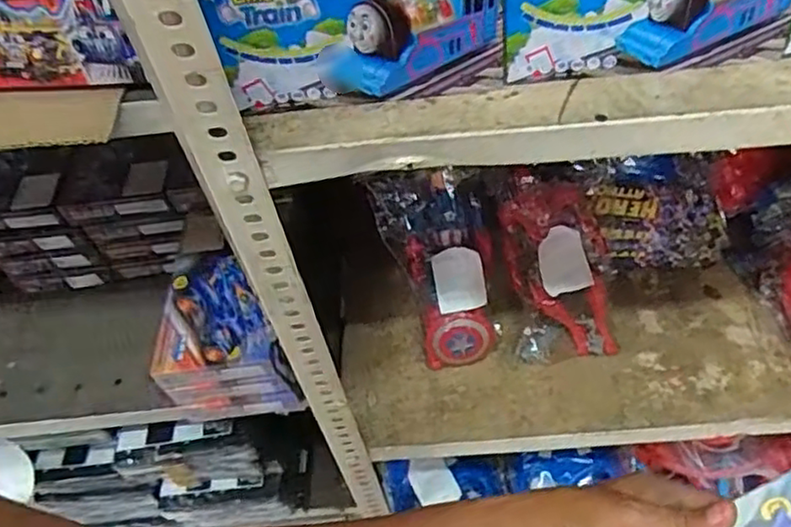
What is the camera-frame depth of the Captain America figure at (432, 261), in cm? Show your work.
Opposite edges: (415, 169), (477, 362)
Physical span across the view ~ 22.8 cm
Span in pixels = sqrt((477 - 415)**2 + (362 - 169)**2) = 203 px
Focal length ~ 670 px
Depth = focal length * physical span / span in pixels = 670 * 22.8 / 203 = 75.3 cm
